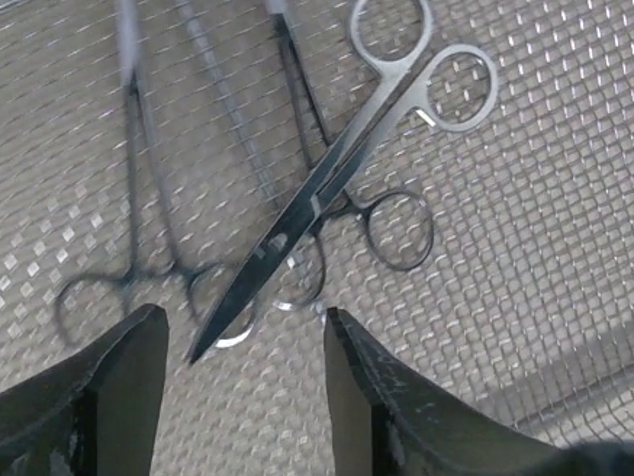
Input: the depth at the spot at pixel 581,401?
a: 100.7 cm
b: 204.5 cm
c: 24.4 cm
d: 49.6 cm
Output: c: 24.4 cm
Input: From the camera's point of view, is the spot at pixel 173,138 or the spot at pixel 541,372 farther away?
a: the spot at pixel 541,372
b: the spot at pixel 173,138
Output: a: the spot at pixel 541,372
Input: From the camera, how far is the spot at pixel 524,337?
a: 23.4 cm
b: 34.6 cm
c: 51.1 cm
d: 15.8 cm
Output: a: 23.4 cm
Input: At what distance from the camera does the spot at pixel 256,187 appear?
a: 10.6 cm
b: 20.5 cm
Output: b: 20.5 cm
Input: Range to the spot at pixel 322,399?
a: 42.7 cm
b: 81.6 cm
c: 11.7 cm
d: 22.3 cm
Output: d: 22.3 cm
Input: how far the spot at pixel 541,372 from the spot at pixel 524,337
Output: 1.6 cm
